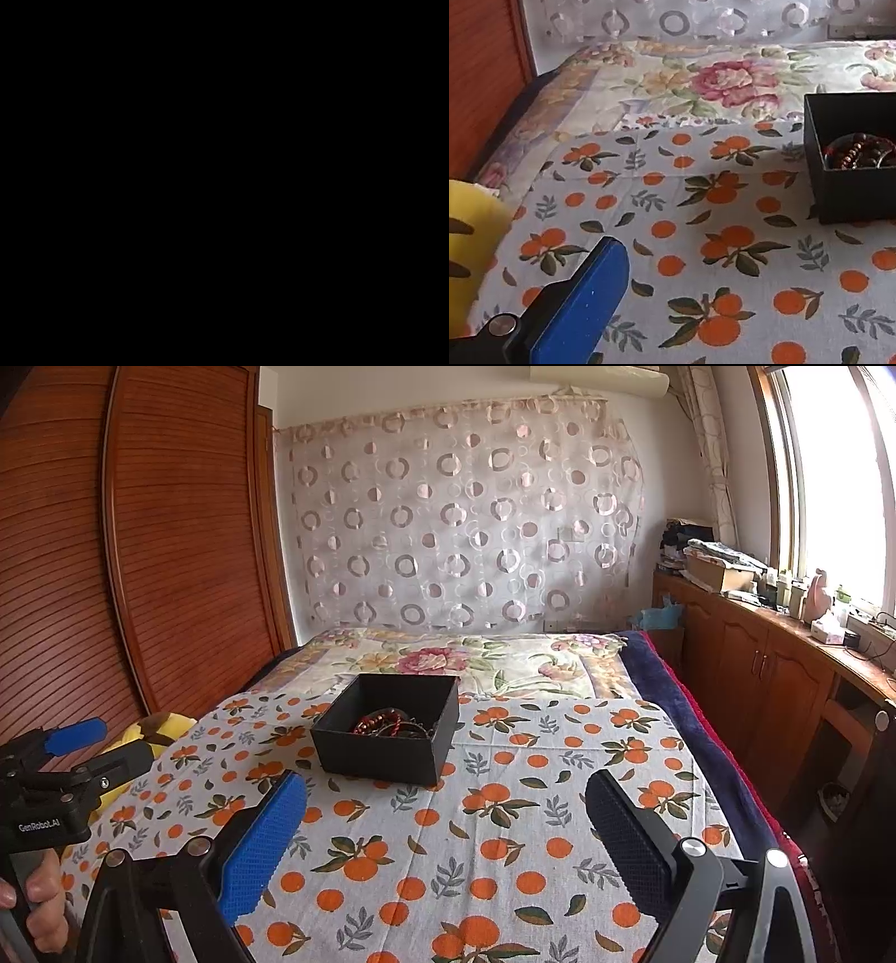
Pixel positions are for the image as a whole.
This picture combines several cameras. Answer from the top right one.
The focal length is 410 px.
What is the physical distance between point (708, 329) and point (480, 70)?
1031mm

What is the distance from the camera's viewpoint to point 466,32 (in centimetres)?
94.9

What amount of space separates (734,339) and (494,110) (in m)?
1.076

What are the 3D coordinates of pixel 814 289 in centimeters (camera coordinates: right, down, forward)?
(9.6, 7.9, 26.9)

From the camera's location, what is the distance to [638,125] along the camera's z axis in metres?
1.030

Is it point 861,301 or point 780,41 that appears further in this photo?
point 780,41

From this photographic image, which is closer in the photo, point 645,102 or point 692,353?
point 692,353

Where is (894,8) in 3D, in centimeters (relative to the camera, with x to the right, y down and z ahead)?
(118.3, -94.6, 182.0)

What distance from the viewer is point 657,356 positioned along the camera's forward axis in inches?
9.90

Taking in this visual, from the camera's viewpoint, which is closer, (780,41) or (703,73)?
(703,73)

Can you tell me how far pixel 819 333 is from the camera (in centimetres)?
24.1

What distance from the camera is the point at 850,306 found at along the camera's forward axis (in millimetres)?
250

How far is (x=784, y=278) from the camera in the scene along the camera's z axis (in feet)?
0.925

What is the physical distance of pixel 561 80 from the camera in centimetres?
126.0

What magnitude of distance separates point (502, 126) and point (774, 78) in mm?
823

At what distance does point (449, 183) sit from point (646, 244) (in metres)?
0.382

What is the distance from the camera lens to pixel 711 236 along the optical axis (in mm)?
331

